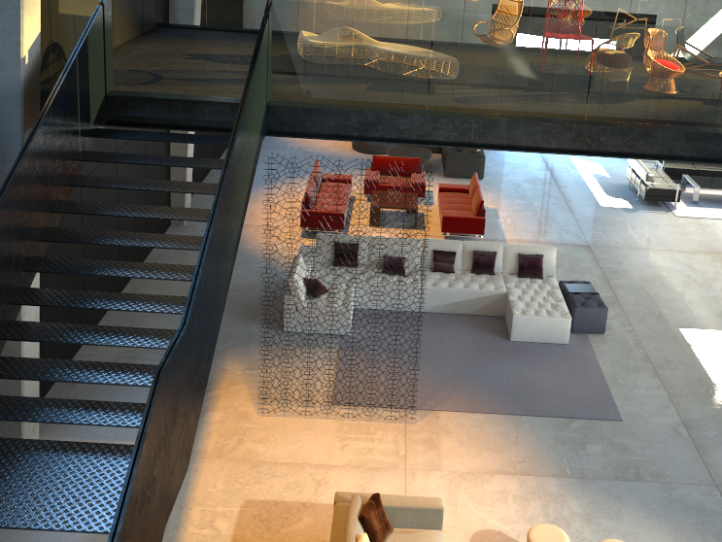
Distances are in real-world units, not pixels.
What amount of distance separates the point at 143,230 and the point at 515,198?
805cm

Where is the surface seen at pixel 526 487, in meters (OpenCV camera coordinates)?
(1.81, 2.32, 9.68)

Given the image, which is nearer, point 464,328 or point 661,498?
point 661,498

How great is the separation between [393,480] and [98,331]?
3819 mm

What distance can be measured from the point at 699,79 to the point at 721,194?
775 centimetres

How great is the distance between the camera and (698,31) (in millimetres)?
20155

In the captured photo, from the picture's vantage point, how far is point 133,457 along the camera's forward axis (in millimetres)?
5403

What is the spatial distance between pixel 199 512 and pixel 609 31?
56.2ft

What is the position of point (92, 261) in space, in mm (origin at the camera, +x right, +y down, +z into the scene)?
(-2421, -101, 7959)

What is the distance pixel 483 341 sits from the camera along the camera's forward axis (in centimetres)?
1255

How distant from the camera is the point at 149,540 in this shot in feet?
19.1

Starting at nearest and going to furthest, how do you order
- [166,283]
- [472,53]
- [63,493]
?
[63,493] → [166,283] → [472,53]

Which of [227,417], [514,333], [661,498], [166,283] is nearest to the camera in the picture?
[661,498]

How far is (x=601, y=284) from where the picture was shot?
14.5 m

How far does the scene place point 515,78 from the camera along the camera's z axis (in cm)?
1401

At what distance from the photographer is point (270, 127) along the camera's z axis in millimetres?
9309

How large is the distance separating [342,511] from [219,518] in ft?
4.88

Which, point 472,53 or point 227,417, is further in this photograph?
point 472,53

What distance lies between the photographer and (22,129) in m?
8.30

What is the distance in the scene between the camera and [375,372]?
10634mm

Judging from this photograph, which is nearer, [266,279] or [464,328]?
[464,328]

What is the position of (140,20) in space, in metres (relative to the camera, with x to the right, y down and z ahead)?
(-3.41, -3.84, 12.92)

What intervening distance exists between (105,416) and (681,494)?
624cm
